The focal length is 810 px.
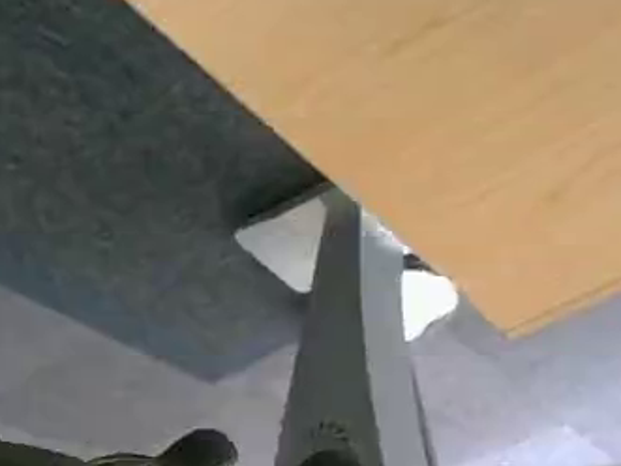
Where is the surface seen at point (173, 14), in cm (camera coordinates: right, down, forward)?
(-5.9, -9.3, 35.7)

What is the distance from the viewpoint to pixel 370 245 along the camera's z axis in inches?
61.67

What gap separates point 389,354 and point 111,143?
61.9cm

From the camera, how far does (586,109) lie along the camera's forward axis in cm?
44.0

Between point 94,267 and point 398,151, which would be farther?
point 94,267

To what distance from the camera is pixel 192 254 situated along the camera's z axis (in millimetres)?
1719

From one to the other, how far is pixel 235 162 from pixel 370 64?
1.140 meters

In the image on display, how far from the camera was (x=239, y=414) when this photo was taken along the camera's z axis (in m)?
2.337

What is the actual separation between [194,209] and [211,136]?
20.2 centimetres

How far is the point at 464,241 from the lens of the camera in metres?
0.516

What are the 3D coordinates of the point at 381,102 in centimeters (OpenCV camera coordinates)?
(3.6, -6.5, 41.5)

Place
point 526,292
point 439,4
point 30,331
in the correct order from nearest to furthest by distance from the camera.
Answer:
point 439,4 → point 526,292 → point 30,331

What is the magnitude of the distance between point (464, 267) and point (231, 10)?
25.5 cm

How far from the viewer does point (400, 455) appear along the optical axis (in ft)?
4.372

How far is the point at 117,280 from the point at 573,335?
128.6cm

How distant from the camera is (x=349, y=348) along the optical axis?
4.606 ft

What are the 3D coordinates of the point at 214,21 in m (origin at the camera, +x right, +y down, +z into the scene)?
(-0.042, -0.091, 0.362)

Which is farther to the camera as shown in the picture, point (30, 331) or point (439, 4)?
point (30, 331)

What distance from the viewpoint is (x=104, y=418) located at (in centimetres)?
223.7

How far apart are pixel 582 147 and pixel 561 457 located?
9.342 ft

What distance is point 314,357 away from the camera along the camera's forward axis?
1430 millimetres

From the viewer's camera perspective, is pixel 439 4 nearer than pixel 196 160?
Yes

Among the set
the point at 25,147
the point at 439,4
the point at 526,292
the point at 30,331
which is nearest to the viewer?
the point at 439,4
